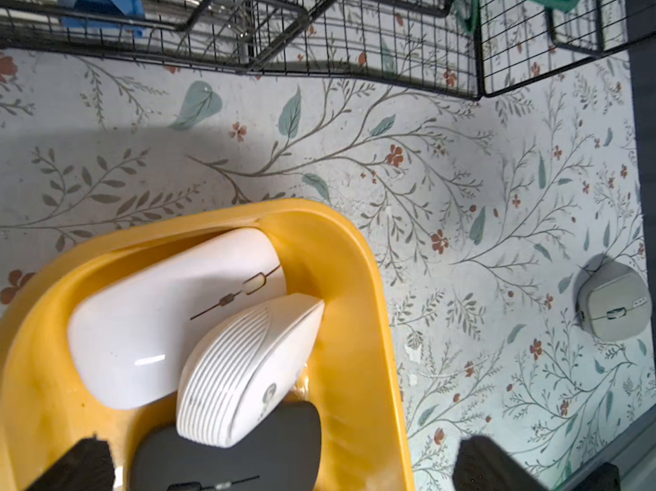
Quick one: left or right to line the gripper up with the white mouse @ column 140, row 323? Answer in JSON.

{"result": "left"}

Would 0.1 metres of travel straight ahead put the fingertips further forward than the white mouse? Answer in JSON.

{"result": true}

